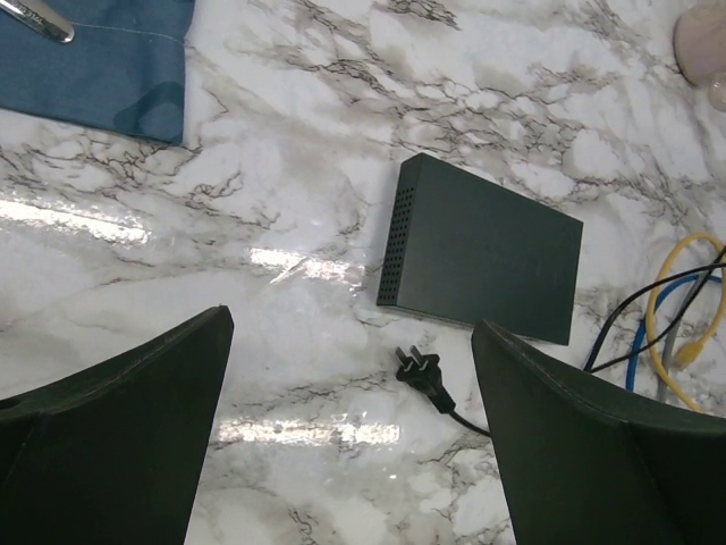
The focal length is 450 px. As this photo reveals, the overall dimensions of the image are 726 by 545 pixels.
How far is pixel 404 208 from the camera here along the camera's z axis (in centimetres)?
28.1

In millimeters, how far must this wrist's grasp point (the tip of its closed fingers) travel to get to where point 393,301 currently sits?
122

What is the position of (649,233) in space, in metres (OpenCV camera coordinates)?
(0.280, -0.044, 0.434)

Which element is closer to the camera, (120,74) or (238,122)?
(120,74)

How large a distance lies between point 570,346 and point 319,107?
10.95 inches

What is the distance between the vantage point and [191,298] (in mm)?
237

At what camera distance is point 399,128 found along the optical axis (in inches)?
11.90

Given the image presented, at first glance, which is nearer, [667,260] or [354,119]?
[354,119]

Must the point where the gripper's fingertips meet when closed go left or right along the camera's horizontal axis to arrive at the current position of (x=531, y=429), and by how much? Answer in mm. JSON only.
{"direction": "right", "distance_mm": 42}

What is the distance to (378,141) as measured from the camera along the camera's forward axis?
29.4 cm

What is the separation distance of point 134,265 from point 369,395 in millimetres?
157

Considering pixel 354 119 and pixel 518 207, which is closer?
pixel 354 119

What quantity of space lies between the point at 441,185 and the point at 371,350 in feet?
0.38

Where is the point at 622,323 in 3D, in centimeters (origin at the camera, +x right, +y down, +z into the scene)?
(23.8, 4.2, 40.8)

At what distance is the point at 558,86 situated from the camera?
14.97 inches

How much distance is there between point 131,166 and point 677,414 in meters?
0.24

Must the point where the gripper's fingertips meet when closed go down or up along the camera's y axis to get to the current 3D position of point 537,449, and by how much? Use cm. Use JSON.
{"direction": "down", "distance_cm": 1.7}

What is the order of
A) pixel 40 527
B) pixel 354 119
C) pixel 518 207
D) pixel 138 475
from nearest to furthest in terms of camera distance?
pixel 40 527 < pixel 138 475 < pixel 354 119 < pixel 518 207

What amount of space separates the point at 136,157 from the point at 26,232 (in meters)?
0.06

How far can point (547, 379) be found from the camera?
3.57 inches

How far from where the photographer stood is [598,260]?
0.40 meters

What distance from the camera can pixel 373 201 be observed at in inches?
11.44

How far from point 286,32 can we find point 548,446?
270 millimetres

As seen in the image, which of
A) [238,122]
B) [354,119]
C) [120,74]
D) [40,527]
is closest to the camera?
[40,527]

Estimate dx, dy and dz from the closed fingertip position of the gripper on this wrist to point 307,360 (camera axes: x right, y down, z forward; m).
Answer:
(-0.028, 0.031, 0.117)

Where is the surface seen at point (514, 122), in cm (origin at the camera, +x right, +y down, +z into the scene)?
(11.9, -12.5, 35.4)

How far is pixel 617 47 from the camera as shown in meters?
0.42
